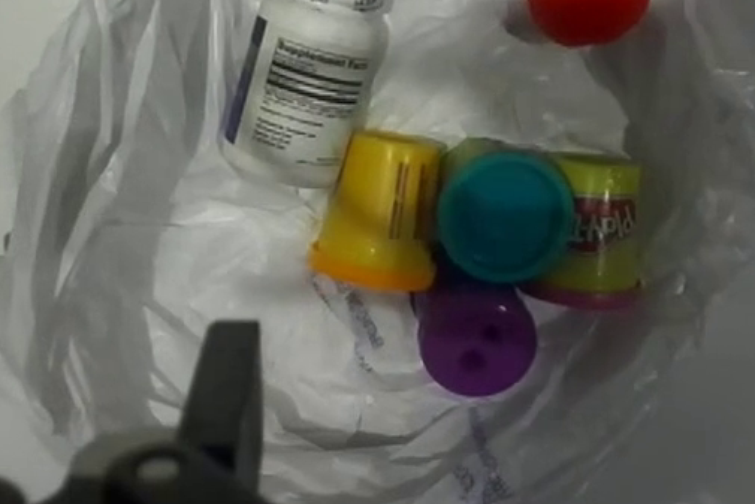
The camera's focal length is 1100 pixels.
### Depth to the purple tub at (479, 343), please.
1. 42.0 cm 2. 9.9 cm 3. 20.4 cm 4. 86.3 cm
1

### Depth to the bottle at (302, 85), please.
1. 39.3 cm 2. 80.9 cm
1

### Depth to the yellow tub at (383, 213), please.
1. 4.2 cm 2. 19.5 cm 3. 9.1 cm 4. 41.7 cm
4

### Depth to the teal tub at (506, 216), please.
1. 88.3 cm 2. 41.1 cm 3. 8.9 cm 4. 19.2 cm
2

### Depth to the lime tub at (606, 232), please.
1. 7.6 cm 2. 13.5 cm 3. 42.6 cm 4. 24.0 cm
3

